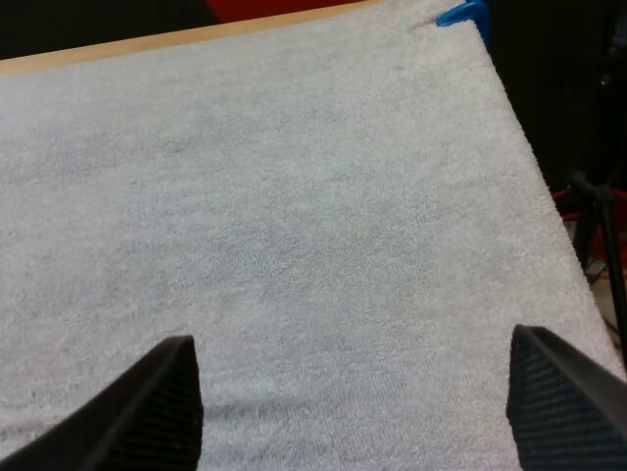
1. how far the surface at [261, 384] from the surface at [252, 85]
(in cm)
33.9 centimetres
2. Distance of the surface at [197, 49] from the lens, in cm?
66.3 centimetres
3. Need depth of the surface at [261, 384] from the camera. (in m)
0.364 metres
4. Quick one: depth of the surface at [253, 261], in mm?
435 millimetres
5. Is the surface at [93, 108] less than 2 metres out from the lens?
yes
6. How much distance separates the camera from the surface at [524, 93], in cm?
104.7 centimetres
